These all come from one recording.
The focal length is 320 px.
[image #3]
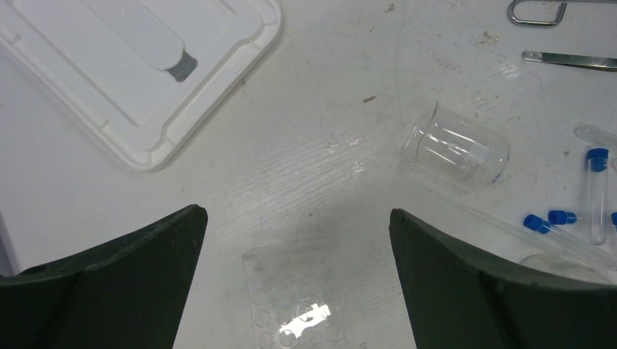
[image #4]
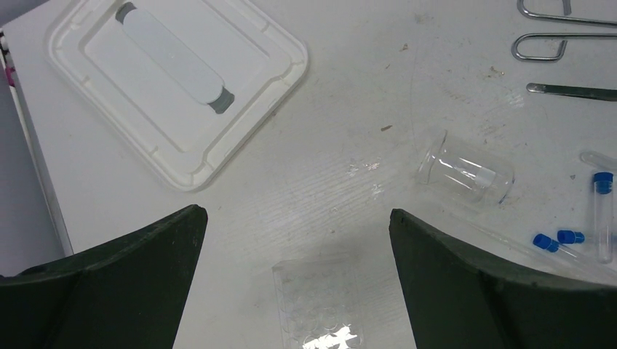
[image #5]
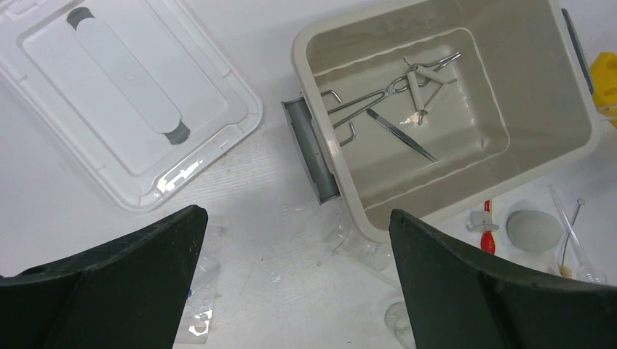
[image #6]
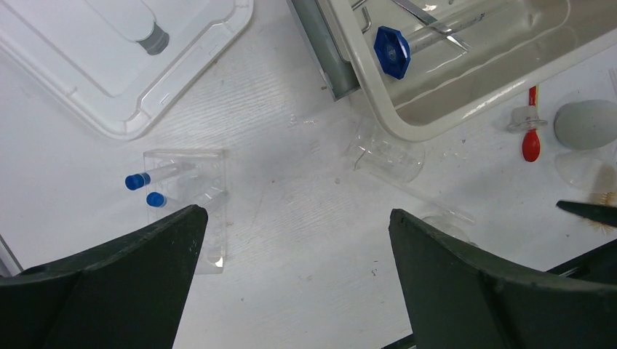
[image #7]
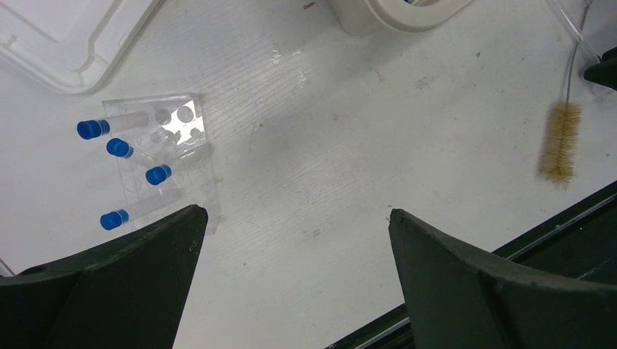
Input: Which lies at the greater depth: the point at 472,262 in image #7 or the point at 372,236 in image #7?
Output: the point at 372,236 in image #7
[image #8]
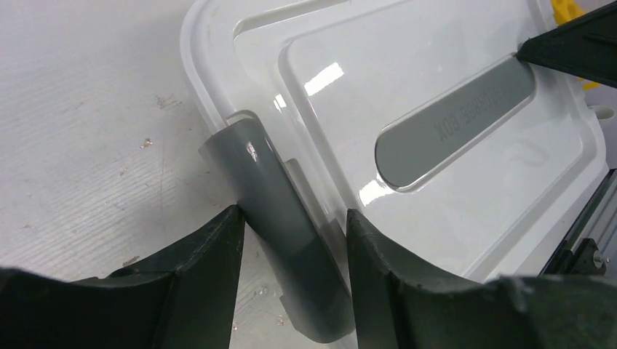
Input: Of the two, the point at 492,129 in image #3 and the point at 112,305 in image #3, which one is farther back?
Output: the point at 492,129 in image #3
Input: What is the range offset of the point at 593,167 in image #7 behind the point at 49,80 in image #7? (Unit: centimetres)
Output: 9.3 centimeters
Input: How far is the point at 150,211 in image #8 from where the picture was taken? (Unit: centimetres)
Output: 24.7 centimeters
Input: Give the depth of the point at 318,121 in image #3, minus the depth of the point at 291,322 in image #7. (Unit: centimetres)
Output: -6.6 centimeters
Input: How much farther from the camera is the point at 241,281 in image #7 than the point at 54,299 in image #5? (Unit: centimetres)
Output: 29.0 centimeters
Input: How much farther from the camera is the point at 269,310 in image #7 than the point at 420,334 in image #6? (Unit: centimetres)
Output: 25.5 centimeters
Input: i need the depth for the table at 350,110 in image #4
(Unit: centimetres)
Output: 34.4 centimeters
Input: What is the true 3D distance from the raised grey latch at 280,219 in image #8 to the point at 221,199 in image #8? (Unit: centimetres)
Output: 16.0 centimeters
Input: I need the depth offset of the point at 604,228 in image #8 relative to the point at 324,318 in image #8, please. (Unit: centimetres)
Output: 42.8 centimeters
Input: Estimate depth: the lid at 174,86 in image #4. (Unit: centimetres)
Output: 37.4 centimeters
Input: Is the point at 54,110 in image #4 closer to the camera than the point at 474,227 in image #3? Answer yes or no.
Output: no
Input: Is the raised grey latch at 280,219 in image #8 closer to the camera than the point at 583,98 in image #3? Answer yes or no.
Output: yes
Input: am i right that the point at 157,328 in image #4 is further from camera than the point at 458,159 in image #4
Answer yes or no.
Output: no
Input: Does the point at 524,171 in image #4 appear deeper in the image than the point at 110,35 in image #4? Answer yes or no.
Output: no
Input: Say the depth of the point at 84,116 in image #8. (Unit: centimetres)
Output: 23.3 centimeters
